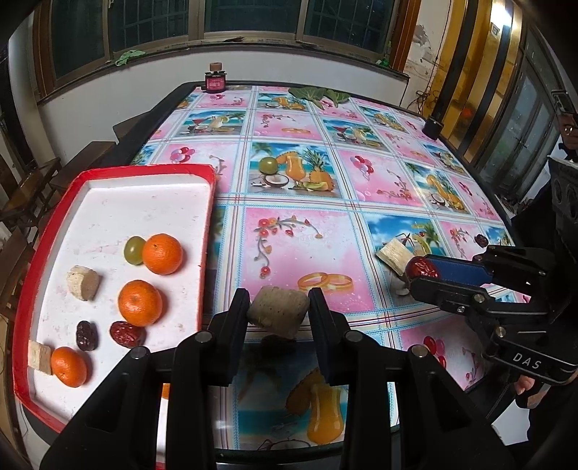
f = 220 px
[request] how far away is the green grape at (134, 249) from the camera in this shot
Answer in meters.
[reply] 0.170 m
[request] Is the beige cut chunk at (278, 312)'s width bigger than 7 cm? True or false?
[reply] False
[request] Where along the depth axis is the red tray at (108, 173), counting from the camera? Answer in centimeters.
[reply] 22.3 cm
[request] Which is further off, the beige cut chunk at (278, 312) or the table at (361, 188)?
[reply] The table
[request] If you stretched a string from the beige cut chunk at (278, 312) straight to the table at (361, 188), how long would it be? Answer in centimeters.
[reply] 25.4 cm
